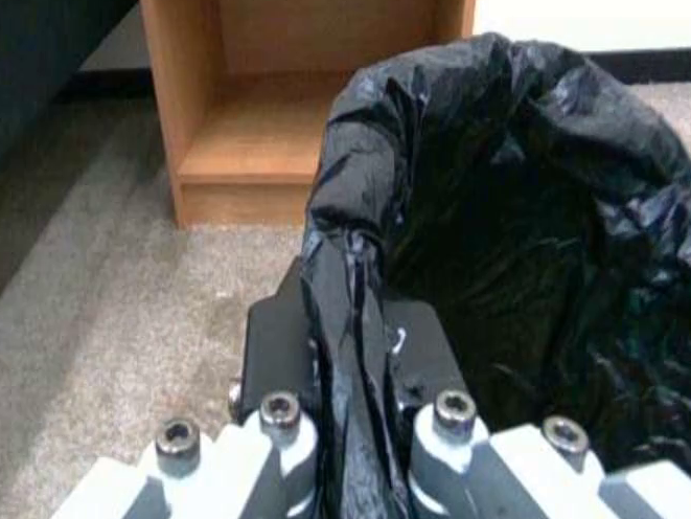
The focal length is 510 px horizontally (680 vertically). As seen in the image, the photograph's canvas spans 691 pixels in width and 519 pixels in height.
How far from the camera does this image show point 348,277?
0.114 metres

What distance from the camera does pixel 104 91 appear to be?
106.0 centimetres

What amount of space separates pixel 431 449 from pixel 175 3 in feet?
2.294

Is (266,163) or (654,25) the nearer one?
(266,163)

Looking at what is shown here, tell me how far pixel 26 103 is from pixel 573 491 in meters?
0.605

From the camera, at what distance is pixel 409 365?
0.107m

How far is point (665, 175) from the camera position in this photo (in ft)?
0.638

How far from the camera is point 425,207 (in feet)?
0.576

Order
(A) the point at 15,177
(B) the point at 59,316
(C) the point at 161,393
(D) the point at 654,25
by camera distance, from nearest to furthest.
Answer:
1. (C) the point at 161,393
2. (B) the point at 59,316
3. (A) the point at 15,177
4. (D) the point at 654,25

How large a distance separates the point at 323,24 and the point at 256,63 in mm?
137

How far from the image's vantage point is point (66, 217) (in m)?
0.767

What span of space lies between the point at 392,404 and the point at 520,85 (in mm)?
109

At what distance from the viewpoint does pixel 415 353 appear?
0.362ft

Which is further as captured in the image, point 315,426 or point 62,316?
point 62,316

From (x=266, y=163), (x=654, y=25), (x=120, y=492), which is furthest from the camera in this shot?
(x=654, y=25)

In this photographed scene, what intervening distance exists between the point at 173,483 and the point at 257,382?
0.023 metres

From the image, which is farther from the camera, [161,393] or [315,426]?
[161,393]

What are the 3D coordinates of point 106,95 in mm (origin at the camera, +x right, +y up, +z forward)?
(-520, 268, 1063)

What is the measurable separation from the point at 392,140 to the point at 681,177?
11.8 centimetres

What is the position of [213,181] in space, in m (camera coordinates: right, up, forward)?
(-0.190, 0.084, 0.717)

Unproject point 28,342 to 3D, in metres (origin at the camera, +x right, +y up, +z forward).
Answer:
(-0.393, -0.077, 0.586)

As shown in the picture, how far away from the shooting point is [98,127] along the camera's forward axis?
38.42 inches

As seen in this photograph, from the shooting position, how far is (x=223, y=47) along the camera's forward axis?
931 mm
